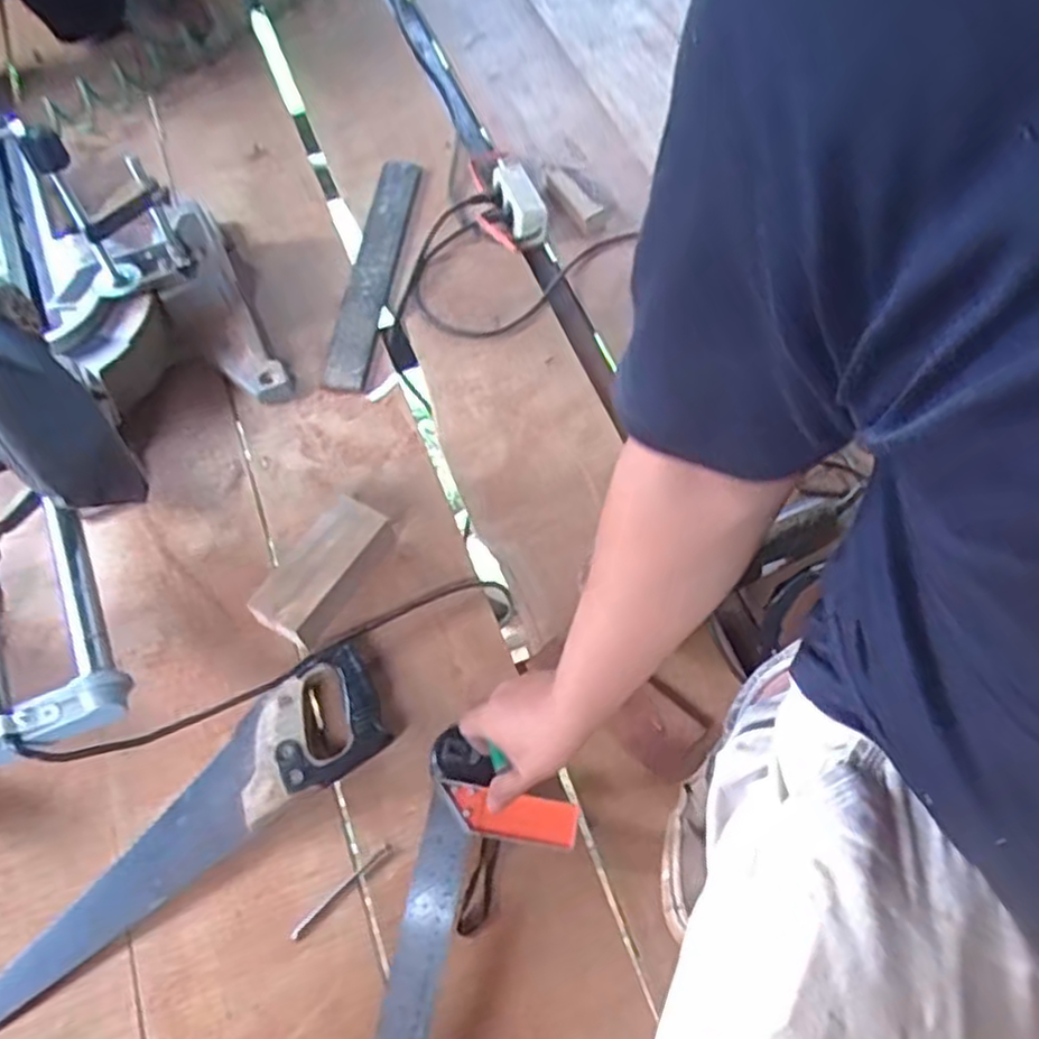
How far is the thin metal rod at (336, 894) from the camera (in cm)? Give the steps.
Edge pixels: (291, 940), (391, 846)
Real span ≈ 11.7 cm
Apparent span = √((391 − 291)² + (940 − 846)²) = 137 px
Focal length ≈ 820 px
Distance = focal length × real span ÷ apparent span = 820 × 11.7 ÷ 137 = 70.0 cm
